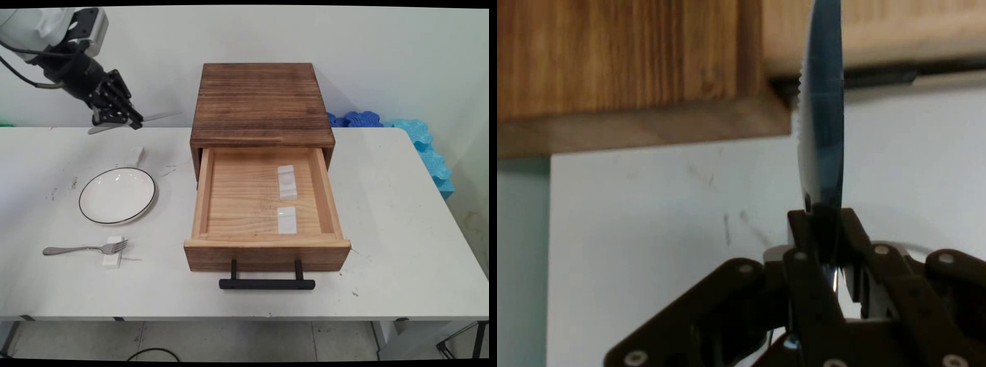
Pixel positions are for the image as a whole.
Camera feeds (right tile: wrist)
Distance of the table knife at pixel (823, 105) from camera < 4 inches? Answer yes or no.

no

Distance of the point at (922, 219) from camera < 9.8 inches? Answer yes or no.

no

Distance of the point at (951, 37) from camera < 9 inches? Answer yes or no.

no

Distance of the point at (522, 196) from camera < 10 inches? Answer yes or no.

no

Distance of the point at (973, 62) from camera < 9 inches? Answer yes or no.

no

